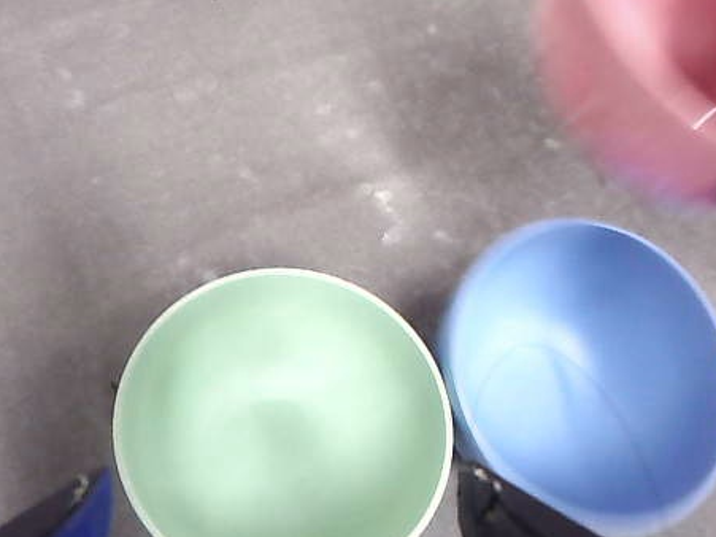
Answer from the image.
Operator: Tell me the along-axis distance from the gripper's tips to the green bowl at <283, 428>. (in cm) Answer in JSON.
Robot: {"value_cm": 24.5}
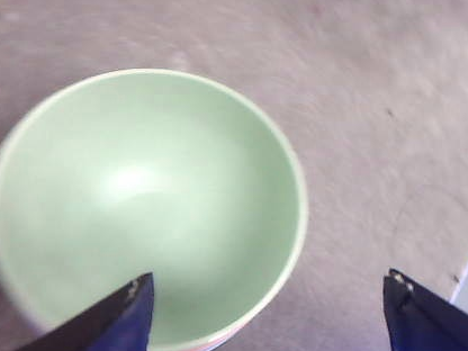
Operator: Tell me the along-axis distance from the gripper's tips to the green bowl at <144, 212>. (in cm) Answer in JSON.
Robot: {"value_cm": 20.6}
